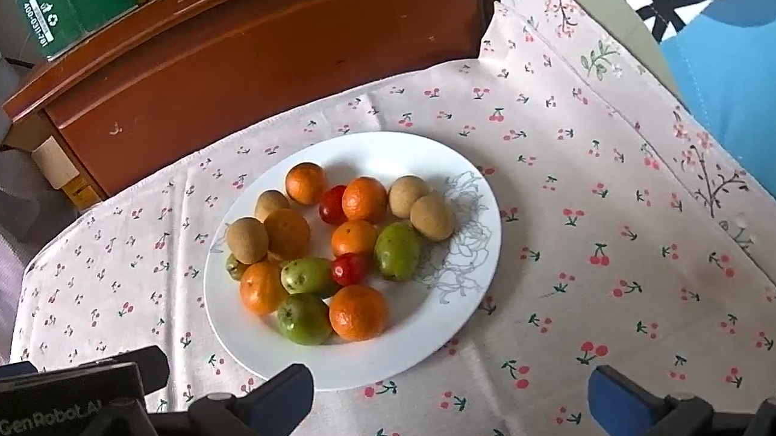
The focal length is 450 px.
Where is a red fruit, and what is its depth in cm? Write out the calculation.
Position in the image: (330, 203)
Edges: (331, 187), (332, 225)
Size in the image = √((332 − 331)² + (225 − 187)²) = 38 px
Actual size ≈ 2.6 cm
Distance = focal length × actual size / size in the image = 450 × 2.6 / 38 = 30.8 cm
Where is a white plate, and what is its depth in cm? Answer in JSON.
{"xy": [431, 306], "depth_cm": 25.3}
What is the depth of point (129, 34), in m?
0.252
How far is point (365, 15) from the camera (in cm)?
34.0
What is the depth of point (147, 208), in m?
0.352
